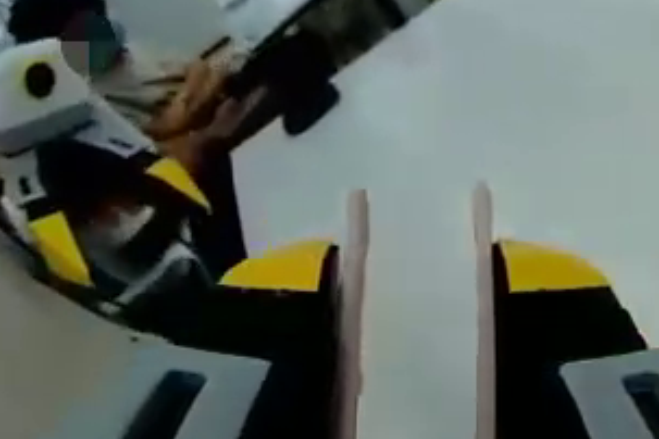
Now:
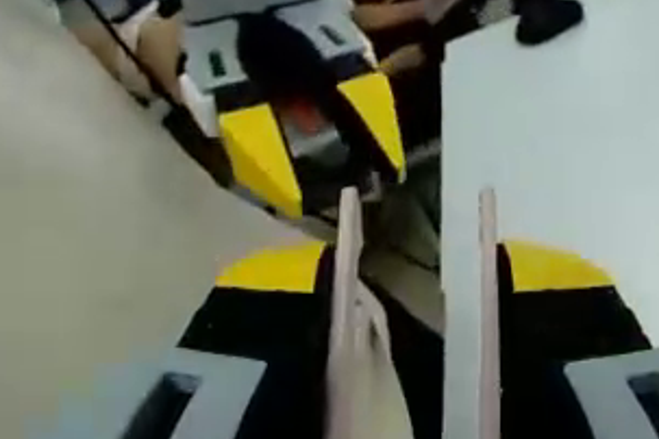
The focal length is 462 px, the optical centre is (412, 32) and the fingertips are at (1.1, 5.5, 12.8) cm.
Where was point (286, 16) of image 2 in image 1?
[79, 137]
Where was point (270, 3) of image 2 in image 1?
[62, 130]
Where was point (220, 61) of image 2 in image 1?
[27, 184]
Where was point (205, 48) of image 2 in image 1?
[16, 175]
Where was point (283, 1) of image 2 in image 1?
[71, 127]
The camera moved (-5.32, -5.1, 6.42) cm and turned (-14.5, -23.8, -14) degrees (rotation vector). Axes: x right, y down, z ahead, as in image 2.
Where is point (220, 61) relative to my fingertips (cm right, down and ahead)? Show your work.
Match in image 1: (27, 184)
Lens distortion: too large to triangulate
Depth ≈ 20.8 cm
Right of the camera ≈ -9.2 cm
Down from the camera ≈ 1.4 cm
From the fingertips = (right, down, depth) - fingertips = (-9.2, 1.4, 20.8) - (1.1, 5.5, 12.8) = (-10.3, -4.1, 8.0) cm
Between the fingers? no
